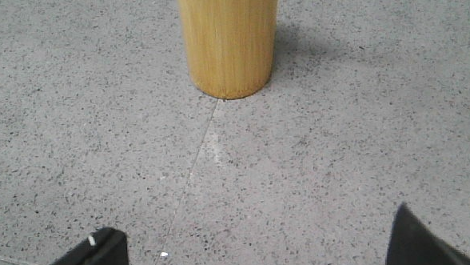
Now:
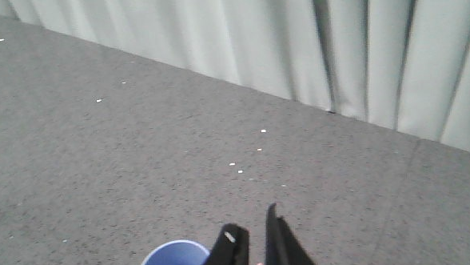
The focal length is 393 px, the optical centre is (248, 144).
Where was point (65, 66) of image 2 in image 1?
out of view
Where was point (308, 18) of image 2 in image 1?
out of view
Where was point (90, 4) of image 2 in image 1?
out of view
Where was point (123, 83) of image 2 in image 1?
out of view
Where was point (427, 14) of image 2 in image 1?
out of view
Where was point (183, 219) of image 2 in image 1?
out of view
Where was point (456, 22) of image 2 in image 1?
out of view
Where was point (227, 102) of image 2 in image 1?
out of view
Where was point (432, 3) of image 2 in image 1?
out of view
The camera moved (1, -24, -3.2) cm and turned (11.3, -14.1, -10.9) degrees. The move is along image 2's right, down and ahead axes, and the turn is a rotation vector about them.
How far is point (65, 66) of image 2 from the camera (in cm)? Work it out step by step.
In image 1: out of view, so can't triangulate
Depth by eye: about 91.4 cm
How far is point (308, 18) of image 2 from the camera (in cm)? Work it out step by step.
In image 1: out of view, so can't triangulate
Depth by eye: about 60.7 cm
